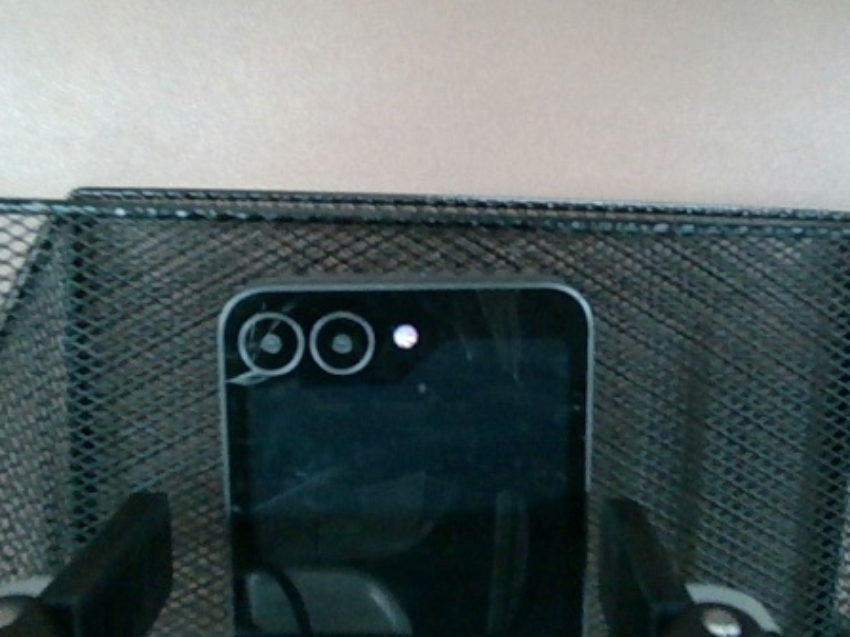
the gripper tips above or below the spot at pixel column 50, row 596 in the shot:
Above.
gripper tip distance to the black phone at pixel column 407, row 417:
3.4 cm.
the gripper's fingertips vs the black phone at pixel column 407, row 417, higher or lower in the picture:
Lower.
